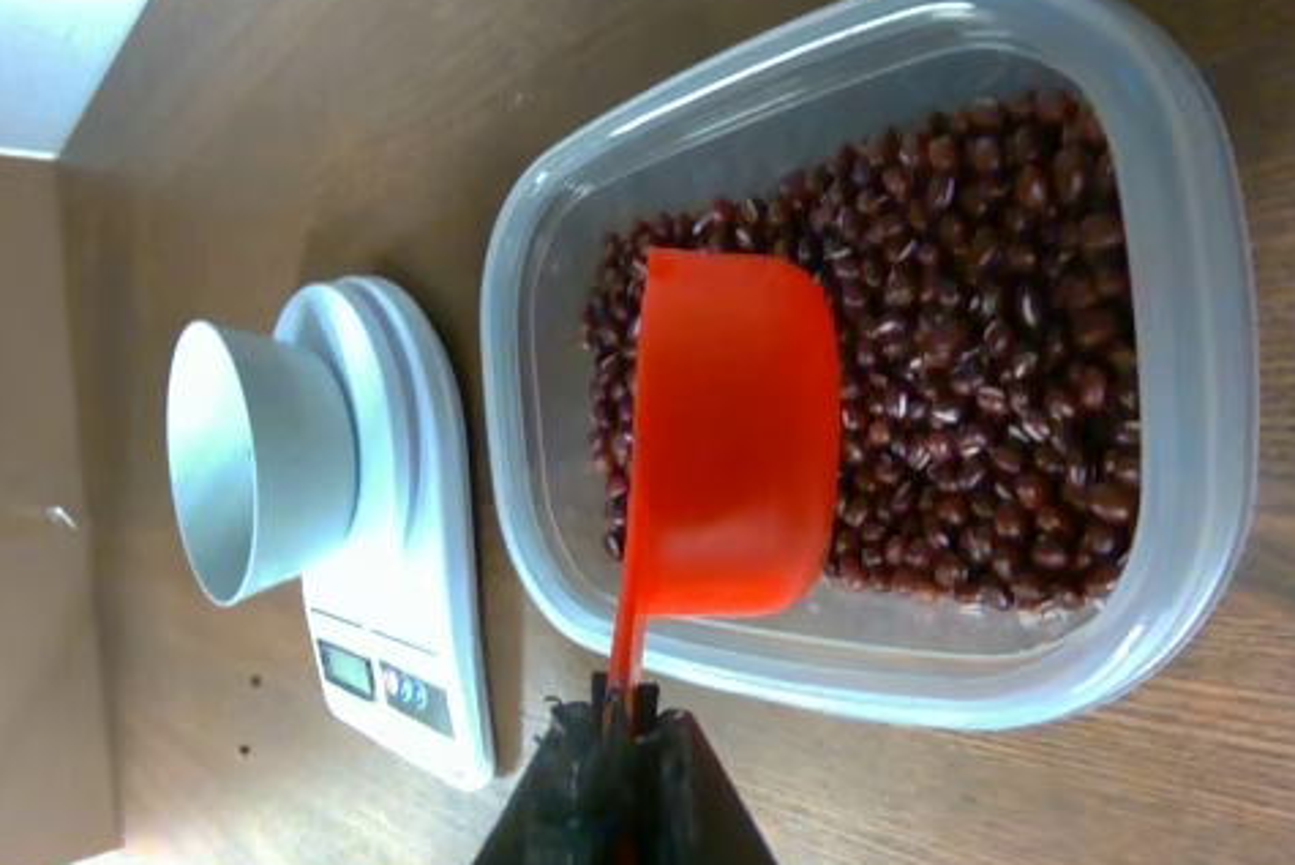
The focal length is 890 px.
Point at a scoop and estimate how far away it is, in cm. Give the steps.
Position in the image: (737, 336)
Opposite edges: (635, 472), (835, 490)
Size in pixels = √((835 − 635)² + (490 − 472)²) = 201 px
True size ≈ 2.6 cm
Distance = focal length × true size ÷ size in pixels = 890 × 2.6 ÷ 201 = 11.5 cm
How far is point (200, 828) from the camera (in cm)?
75.0
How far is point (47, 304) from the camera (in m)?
1.036
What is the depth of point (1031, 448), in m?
0.159
